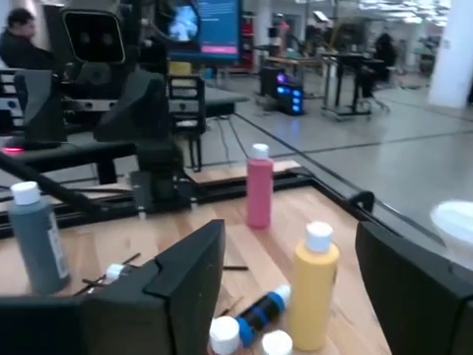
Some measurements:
If someone accidentally deleted half the image and the round white cap near 26,191 survived, which half went, left or right? -> right
Which way would a fan aimed from the round white cap near 26,191 at the white-capped blue bottle near 266,310 push the air, right or left as seen by the camera? -> right
